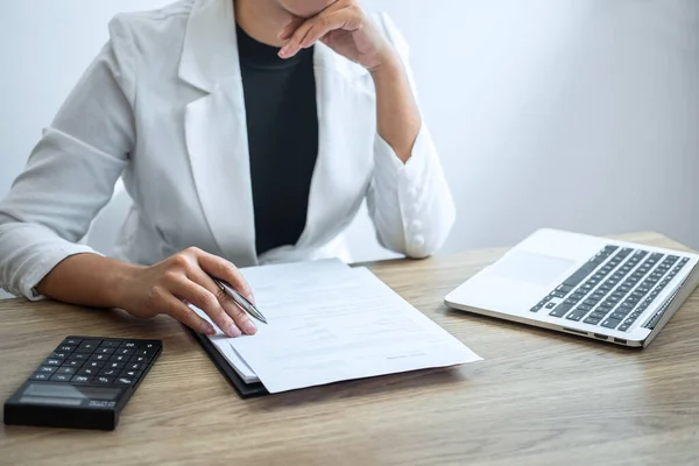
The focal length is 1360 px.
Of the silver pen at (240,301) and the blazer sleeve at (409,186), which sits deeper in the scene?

The blazer sleeve.

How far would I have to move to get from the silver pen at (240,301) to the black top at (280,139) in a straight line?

40 centimeters.

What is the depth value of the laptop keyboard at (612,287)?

139 centimeters.

